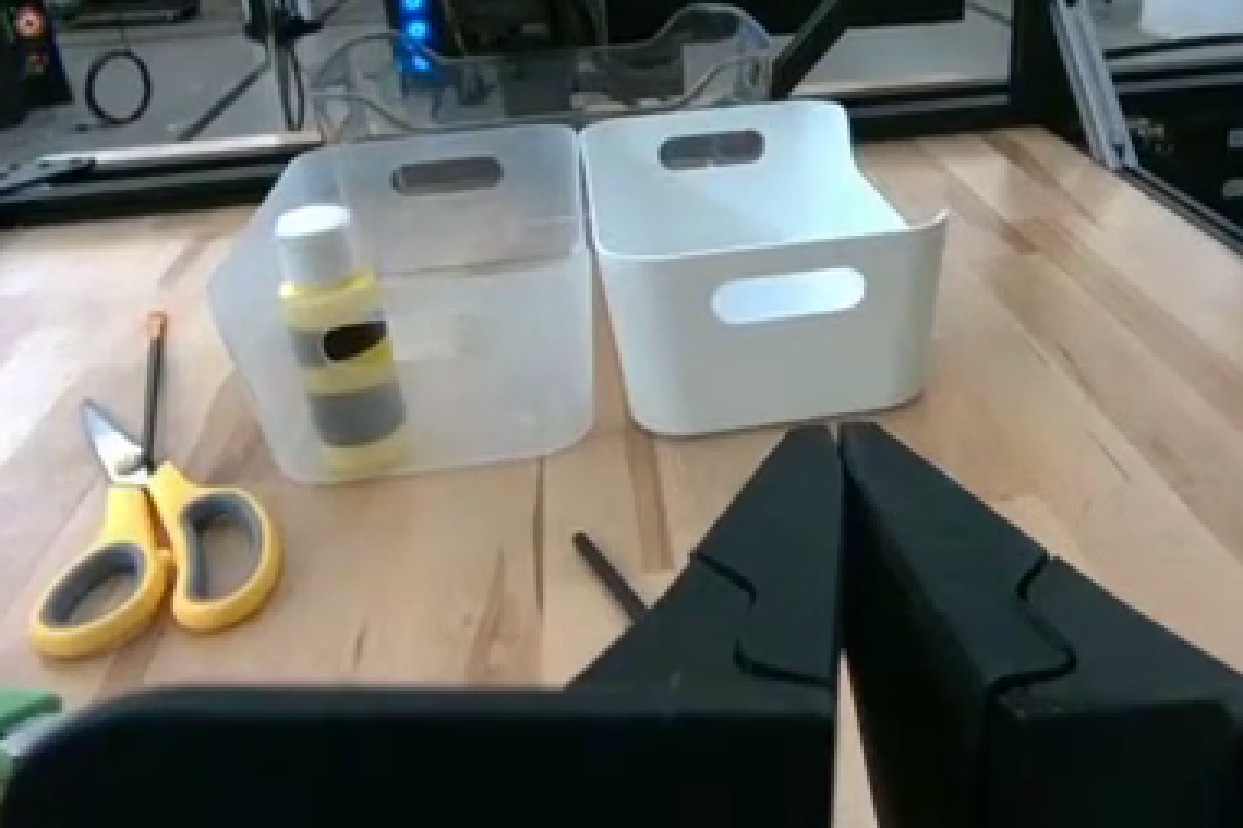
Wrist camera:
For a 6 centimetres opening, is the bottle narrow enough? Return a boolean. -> true
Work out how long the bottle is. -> 10.6 centimetres
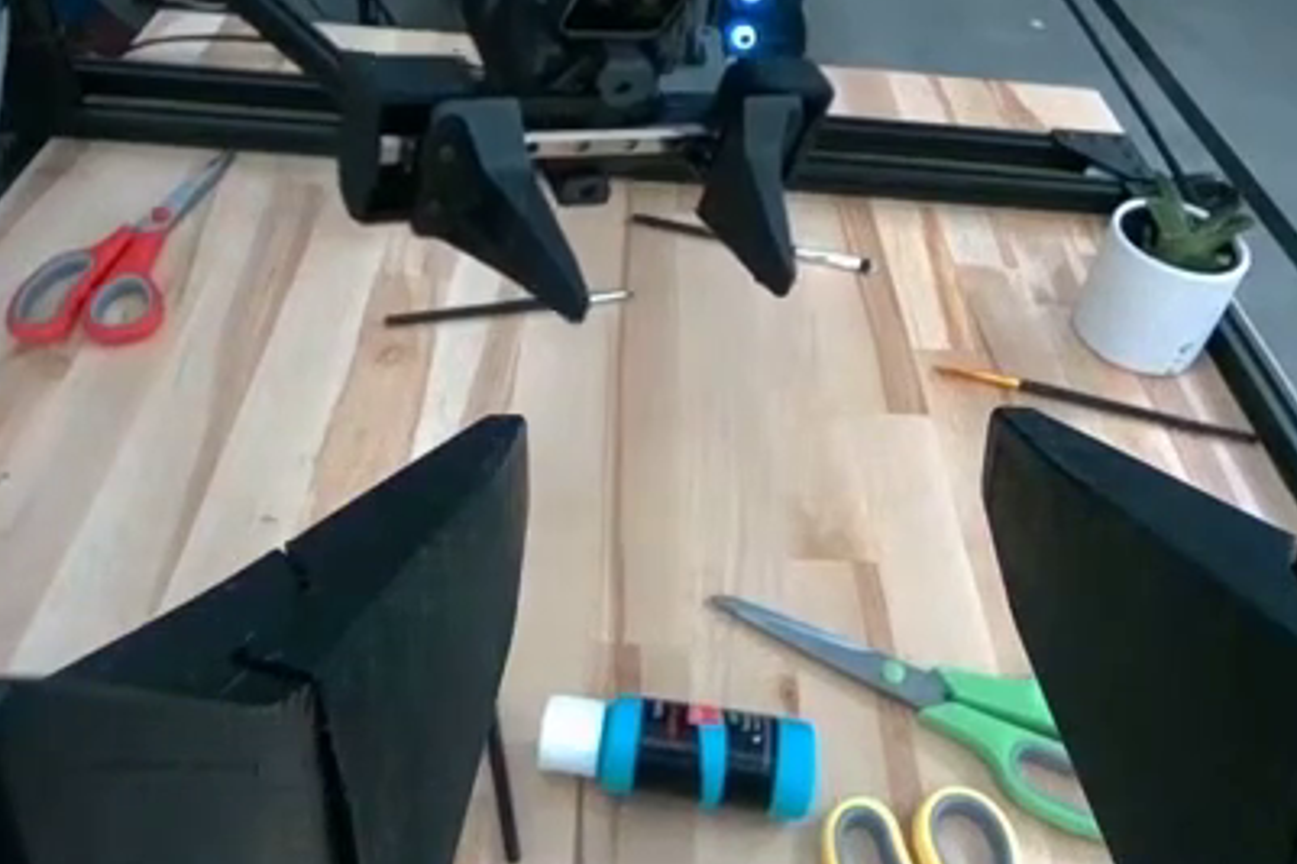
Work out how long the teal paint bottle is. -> 9.8 centimetres
